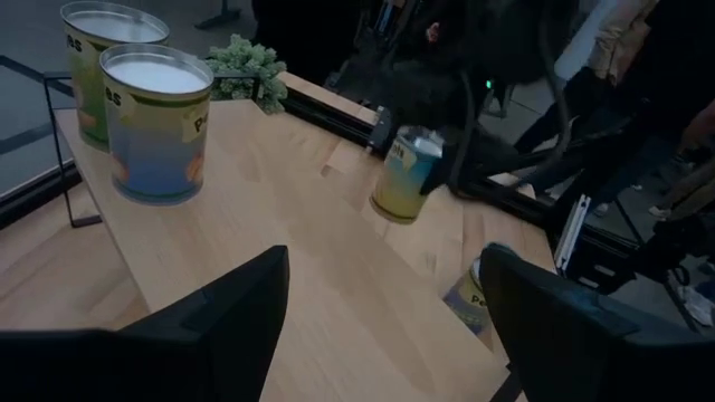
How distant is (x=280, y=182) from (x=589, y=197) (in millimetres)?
639

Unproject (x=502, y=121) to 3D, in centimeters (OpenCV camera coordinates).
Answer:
(139.0, -81.5, 352.0)

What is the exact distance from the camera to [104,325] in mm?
336

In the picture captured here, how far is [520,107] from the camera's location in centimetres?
392.7

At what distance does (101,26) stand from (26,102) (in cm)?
205.3

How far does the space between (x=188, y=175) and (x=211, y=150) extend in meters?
0.07

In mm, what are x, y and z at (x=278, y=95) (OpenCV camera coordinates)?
(-141, -189, 627)

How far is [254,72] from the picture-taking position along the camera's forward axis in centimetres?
57.1

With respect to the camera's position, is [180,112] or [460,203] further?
[460,203]

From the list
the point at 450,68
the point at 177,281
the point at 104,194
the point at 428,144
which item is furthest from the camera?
the point at 428,144

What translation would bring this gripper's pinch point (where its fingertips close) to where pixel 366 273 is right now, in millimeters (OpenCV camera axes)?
(-4, 40, 202)

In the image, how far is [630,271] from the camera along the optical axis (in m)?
0.77

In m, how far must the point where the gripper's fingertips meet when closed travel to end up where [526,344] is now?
0.04

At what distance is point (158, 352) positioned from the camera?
46 mm

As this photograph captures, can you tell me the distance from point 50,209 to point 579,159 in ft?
2.70

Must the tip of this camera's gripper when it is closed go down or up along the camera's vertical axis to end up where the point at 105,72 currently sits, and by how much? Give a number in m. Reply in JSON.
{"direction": "up", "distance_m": 0.102}

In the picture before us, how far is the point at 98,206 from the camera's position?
0.26 meters

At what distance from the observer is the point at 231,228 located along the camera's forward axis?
293 mm

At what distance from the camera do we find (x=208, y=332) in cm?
5.9

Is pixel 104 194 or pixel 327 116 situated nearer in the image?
pixel 104 194

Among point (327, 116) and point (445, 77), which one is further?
point (327, 116)

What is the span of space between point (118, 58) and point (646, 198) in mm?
4465

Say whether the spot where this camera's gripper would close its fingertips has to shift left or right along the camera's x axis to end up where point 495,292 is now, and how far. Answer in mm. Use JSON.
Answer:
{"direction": "right", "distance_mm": 27}

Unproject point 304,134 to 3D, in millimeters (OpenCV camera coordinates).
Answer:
(-109, -138, 713)

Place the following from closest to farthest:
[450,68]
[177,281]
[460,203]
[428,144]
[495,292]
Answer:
[495,292] → [177,281] → [450,68] → [428,144] → [460,203]

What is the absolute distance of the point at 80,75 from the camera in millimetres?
267

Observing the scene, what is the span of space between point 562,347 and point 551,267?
0.69m
